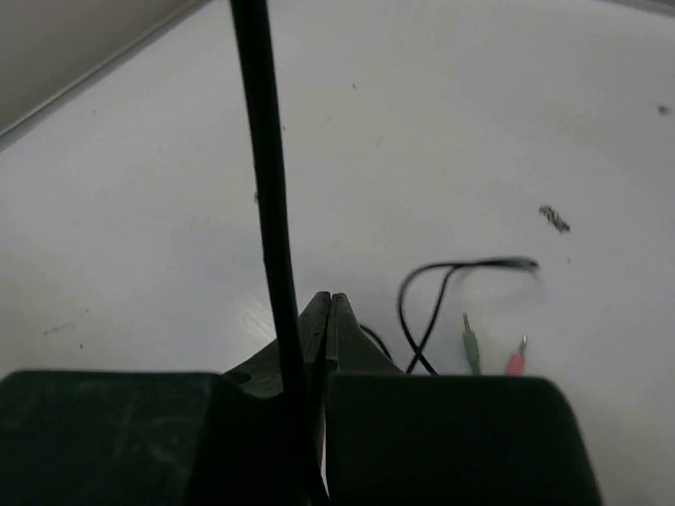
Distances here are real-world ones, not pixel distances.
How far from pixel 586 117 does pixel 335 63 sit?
27.1cm

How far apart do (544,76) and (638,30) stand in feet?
0.415

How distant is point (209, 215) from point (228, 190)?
32mm

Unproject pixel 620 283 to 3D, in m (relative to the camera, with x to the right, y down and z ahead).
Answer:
(0.203, 0.025, 0.303)

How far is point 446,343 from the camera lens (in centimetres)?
29.8

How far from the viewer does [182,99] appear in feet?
1.573

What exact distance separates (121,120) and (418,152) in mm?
343

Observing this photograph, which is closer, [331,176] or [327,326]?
[327,326]

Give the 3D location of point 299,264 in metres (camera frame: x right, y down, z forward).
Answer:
(-0.040, 0.012, 0.347)

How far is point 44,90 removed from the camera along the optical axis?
54.5 cm

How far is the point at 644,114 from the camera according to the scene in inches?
15.03

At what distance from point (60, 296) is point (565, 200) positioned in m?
0.445

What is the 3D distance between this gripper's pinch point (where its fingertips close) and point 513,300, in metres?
0.205

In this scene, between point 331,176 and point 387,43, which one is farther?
point 387,43

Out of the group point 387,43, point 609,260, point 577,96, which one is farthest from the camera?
point 387,43

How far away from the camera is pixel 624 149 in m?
0.365

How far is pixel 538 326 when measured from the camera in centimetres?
29.5

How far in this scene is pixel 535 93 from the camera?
1.358 feet

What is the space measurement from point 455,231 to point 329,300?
0.756 ft

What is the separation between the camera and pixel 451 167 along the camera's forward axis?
1.244 feet

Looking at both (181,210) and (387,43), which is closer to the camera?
(181,210)

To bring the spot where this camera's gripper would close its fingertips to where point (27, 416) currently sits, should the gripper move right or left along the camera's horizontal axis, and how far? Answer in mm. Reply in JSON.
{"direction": "left", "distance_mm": 19}

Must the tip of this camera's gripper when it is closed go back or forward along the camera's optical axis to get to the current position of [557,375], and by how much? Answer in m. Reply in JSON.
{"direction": "forward", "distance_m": 0.127}

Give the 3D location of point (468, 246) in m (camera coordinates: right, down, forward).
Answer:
(0.099, -0.003, 0.336)

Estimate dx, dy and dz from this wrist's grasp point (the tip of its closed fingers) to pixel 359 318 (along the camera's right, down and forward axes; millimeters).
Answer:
(15, 33, 167)

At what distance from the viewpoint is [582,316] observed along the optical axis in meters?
0.295

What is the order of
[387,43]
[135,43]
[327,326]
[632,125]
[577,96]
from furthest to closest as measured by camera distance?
1. [135,43]
2. [387,43]
3. [577,96]
4. [632,125]
5. [327,326]
